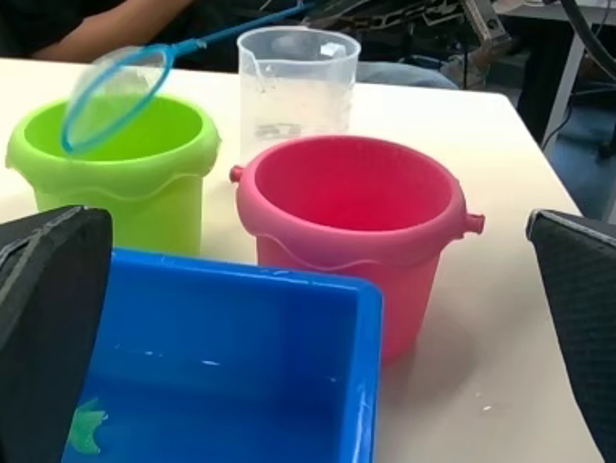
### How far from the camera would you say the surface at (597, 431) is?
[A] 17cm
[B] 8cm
[B] 8cm

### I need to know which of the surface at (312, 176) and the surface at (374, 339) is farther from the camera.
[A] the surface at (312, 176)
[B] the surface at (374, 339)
[A] the surface at (312, 176)

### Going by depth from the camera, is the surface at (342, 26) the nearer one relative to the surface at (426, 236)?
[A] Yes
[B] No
[B] No

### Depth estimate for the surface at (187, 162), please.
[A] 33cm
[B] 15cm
[A] 33cm

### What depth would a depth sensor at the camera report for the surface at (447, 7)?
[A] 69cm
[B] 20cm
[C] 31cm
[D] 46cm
[C] 31cm

